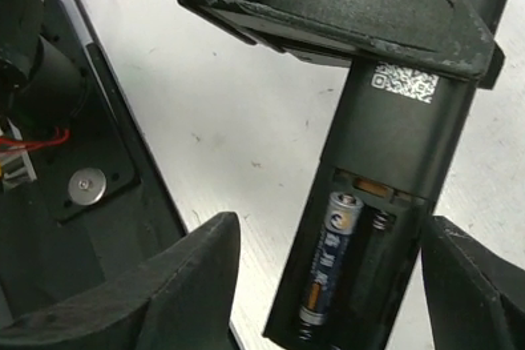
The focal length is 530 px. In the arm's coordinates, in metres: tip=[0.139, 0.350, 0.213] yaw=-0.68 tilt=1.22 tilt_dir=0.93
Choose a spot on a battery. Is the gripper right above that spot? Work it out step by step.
Battery: pixel (346, 208)
Spot straight below the gripper: (332, 233)
Error right in the picture ≈ 0.004 m
Error up in the picture ≈ 0.007 m
Picture right, in the arm's axes = (cos(yaw), sin(yaw)) = (cos(-0.68), sin(-0.68)) = (0.778, -0.629)
Picture up, in the arm's axes = (-sin(yaw), cos(yaw)) = (0.629, 0.778)
Move = error right × picture right + error up × picture up = 0.004 × (0.778, -0.629) + 0.007 × (0.629, 0.778) = (0.008, 0.003) m
New position = tip + move = (0.139, 0.350) + (0.008, 0.003) = (0.147, 0.353) m
Distance to move = √(0.008² + 0.003²) = 0.009 m
Lined up (within 0.02 m)? 0.009 < 0.02, so yes
